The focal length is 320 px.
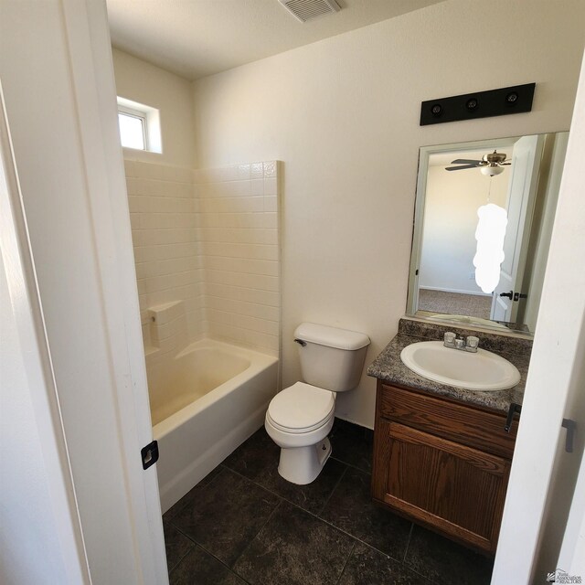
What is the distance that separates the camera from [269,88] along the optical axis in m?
2.10

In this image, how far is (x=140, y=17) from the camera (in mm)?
1647

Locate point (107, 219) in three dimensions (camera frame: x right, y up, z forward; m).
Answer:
(-0.33, 0.13, 0.57)

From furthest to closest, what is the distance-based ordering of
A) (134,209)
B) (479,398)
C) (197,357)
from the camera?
(197,357), (134,209), (479,398)

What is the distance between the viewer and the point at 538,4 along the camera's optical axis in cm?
137

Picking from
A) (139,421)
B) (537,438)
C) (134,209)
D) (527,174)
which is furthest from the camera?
(134,209)

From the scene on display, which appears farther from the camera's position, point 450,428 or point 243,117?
point 243,117

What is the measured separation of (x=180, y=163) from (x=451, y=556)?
283 cm

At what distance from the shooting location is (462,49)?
5.06ft

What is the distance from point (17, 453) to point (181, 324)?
5.91 feet

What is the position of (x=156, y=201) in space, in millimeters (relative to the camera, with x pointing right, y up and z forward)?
(-946, 634, 2248)

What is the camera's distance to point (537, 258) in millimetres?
1541

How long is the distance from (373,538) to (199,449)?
1.00 metres

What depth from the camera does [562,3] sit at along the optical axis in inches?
52.5

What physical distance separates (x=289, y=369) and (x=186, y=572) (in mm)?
1311

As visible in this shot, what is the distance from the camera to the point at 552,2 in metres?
1.35

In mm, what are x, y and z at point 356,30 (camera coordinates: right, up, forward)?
(352, 1431, 1764)

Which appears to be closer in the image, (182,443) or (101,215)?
(101,215)

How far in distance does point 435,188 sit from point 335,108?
76 cm

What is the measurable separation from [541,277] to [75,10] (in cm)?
187

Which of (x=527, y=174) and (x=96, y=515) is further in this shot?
(x=527, y=174)

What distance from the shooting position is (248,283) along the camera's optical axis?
245 centimetres

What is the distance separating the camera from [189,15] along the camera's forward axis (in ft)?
5.34
